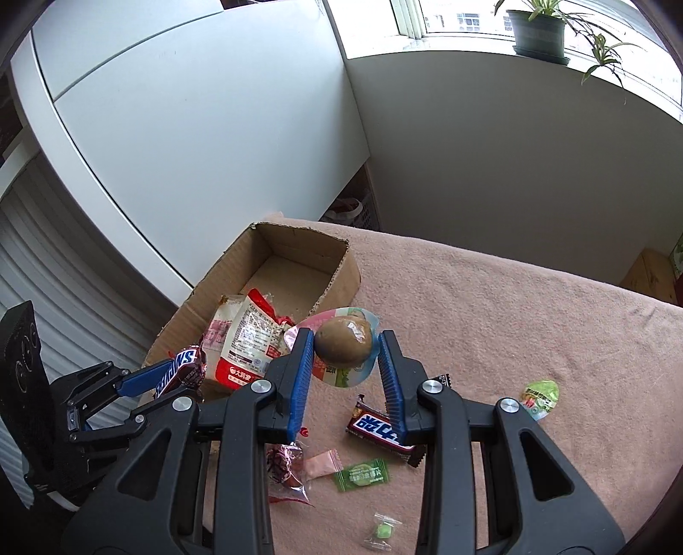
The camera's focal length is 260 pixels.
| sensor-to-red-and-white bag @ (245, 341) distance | 0.230 meters |
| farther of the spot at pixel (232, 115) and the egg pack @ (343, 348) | The spot at pixel (232, 115) |
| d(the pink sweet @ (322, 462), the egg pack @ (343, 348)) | 0.161 meters |
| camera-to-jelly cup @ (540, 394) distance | 0.159 meters |
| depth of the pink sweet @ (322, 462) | 0.188 meters |
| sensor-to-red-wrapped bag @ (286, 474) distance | 0.163 meters |
